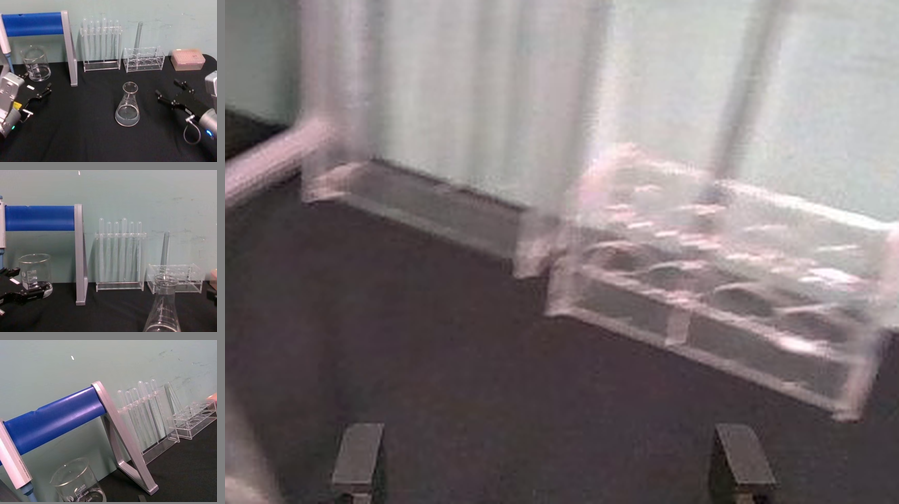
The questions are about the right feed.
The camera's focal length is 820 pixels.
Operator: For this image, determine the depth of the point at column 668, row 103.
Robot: From the lens, the point at column 668, row 103 is about 459 mm away.
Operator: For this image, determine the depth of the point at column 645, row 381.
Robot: From the lens, the point at column 645, row 381 is about 400 mm away.
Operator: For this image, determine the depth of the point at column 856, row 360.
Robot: From the lens, the point at column 856, row 360 is about 387 mm away.
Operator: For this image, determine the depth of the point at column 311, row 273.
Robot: From the lens, the point at column 311, row 273 is about 435 mm away.
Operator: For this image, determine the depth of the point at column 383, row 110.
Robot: From the lens, the point at column 383, row 110 is about 533 mm away.
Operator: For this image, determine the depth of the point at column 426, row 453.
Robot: From the lens, the point at column 426, row 453 is about 345 mm away.
